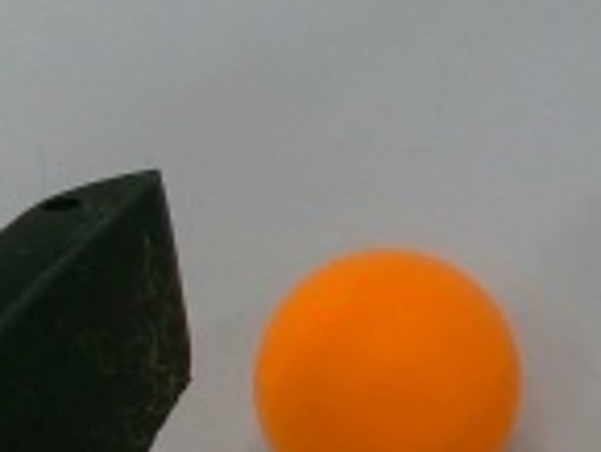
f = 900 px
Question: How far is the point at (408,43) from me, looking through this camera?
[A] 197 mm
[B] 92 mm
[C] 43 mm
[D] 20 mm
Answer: [A] 197 mm

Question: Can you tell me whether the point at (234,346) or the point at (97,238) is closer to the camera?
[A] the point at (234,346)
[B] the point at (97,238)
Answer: [B] the point at (97,238)

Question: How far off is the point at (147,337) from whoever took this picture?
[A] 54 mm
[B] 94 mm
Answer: [B] 94 mm

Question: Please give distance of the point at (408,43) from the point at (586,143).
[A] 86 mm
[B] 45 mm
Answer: [B] 45 mm

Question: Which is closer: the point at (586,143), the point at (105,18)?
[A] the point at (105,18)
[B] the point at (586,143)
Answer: [B] the point at (586,143)

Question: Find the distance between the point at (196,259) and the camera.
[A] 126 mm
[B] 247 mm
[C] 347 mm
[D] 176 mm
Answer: [D] 176 mm

